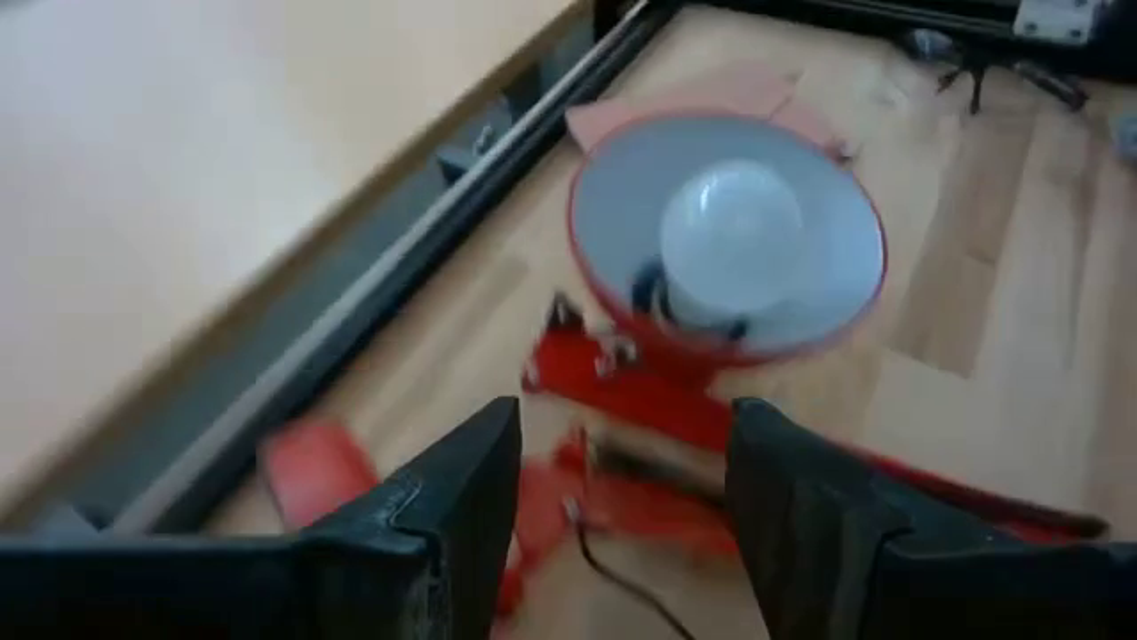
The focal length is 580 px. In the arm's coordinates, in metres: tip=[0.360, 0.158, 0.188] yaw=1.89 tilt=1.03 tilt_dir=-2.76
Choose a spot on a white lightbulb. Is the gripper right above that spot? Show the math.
White lightbulb: pixel (732, 226)
Spot straight below the gripper: (642, 634)
Gap right in the picture ≈ 0.044 m
Gap up in the picture ≈ 0.109 m
Picture right, in the arm's axes = (cos(yaw), sin(yaw)) = (cos(1.89), sin(1.89)) = (-0.314, 0.949)
Picture up, in the arm's axes = (-sin(yaw), cos(yaw)) = (-0.949, -0.314)
Move = gap right × picture right + gap up × picture up = 0.044 × (-0.314, 0.949) + 0.109 × (-0.949, -0.314) = (-0.117, 0.008) m
New position = tip + move = (0.360, 0.158) + (-0.117, 0.008) = (0.243, 0.166) m
Distance to move = √((-0.117)² + 0.008²) = 0.117 m
Lined up (within 0.02 m)? 0.117 ≥ 0.02, so no
